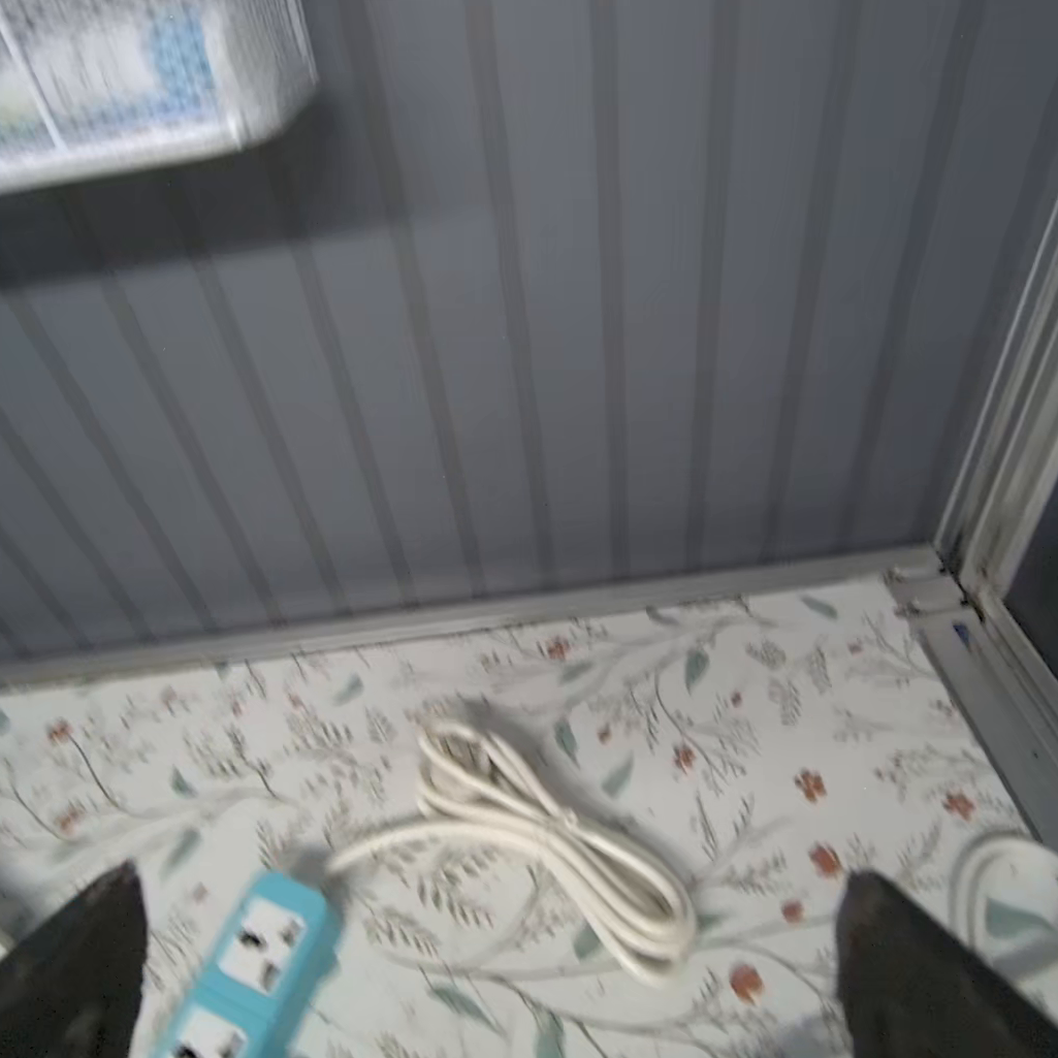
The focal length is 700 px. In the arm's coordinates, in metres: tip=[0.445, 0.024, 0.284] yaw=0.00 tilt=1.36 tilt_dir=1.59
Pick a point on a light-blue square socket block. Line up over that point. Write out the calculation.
Light-blue square socket block: pixel (252, 1010)
Where the gripper would land: below the image
Gap right in the image ≈ -0.141 m
Gap up in the image ≈ 0.077 m
Image right, in the arm's axes = (cos(yaw), sin(yaw)) = (cos(0.00), sin(0.00)) = (1.000, 0.000)
Image up, in the arm's axes = (-sin(yaw), cos(yaw)) = (0.000, 1.000)
Move = gap right · image right + gap up · image up = -0.141 · (1.000, 0.000) + 0.077 · (0.000, 1.000) = (-0.141, 0.077) m
New position = tip + move = (0.445, 0.024) + (-0.141, 0.077) = (0.304, 0.101) m
Length of the move = √((-0.141)² + 0.077²) = 0.161 m
Lined up before moving (within 0.02 m)? 0.161 ≥ 0.02, so no
